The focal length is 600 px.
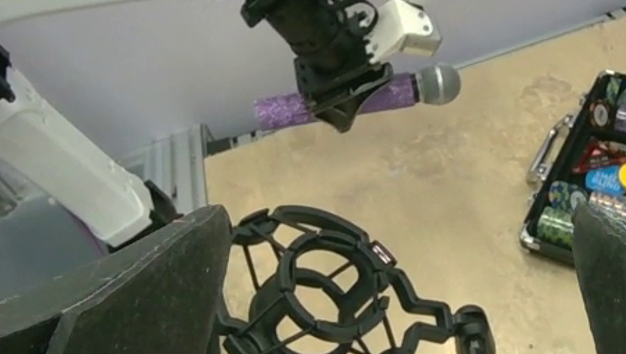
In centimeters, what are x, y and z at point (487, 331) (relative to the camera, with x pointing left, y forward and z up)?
(-8.9, 29.9, -7.8)

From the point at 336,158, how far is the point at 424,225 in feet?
0.585

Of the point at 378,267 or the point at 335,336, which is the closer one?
the point at 335,336

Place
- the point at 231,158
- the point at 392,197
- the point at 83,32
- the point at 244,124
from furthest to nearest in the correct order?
1. the point at 244,124
2. the point at 231,158
3. the point at 83,32
4. the point at 392,197

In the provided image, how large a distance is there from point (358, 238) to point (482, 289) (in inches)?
15.97

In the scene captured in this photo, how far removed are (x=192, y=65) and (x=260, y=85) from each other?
105mm

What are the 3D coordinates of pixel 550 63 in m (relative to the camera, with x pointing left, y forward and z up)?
(-0.357, 0.860, 0.171)

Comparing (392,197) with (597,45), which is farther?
(597,45)

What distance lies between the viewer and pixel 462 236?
2.324 feet

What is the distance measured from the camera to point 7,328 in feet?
0.258

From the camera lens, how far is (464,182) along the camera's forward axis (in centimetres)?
76.1

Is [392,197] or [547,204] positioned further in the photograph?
[392,197]

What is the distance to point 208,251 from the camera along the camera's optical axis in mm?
135

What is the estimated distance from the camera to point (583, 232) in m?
0.134

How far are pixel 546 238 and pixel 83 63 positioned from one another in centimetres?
64.5

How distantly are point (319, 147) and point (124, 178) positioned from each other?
318mm

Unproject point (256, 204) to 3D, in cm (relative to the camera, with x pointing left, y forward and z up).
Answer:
(7.3, 84.0, -3.7)

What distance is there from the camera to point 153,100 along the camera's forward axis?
0.925 metres

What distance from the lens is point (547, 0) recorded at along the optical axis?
0.907 meters

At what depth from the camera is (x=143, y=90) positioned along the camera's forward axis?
91.1 cm

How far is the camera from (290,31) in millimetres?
569

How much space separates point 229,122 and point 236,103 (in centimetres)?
4.0

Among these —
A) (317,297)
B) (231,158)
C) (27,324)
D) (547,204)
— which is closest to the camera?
(27,324)
